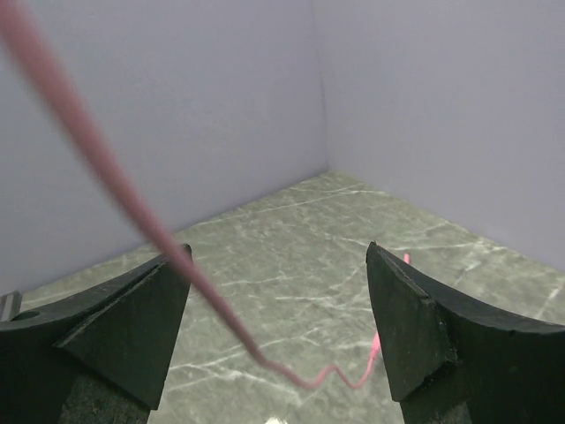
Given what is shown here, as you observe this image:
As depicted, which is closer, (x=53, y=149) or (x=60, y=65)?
(x=60, y=65)

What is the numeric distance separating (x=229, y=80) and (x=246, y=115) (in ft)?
0.258

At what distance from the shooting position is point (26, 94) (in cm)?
54.0

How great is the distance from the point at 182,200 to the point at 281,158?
246 millimetres

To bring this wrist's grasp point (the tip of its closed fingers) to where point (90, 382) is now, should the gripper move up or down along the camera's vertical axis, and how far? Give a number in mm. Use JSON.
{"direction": "down", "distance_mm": 20}

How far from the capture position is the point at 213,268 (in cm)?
60.8

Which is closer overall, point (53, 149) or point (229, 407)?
point (229, 407)

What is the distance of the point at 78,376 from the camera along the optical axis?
0.072m

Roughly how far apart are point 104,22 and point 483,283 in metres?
0.706

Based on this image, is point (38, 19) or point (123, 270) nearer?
point (38, 19)

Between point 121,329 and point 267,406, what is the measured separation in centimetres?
34.1

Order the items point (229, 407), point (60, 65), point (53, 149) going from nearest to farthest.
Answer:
point (229, 407) → point (60, 65) → point (53, 149)

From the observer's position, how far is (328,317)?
0.472 metres

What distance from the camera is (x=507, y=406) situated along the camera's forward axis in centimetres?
5.7

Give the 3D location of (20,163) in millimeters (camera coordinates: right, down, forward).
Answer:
(-443, -76, 567)

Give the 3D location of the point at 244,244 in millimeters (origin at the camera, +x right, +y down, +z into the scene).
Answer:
(-83, 65, 657)

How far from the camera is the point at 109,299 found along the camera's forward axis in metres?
0.087

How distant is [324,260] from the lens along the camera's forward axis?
58.0 centimetres

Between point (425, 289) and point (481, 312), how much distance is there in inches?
0.69

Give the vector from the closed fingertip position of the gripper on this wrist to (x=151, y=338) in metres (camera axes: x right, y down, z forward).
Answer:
(-0.037, 0.021, -0.042)

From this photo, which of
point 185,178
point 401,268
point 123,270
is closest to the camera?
point 401,268

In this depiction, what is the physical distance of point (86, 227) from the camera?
0.654 meters

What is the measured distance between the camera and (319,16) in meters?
0.724

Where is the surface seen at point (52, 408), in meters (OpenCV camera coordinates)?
(-0.047, 0.039, 0.068)

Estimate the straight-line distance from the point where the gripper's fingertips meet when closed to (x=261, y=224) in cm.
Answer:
56.0

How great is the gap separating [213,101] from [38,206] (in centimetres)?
36.8

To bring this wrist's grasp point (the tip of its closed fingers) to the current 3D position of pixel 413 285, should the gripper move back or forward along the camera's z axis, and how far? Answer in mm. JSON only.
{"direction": "back", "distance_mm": 52}
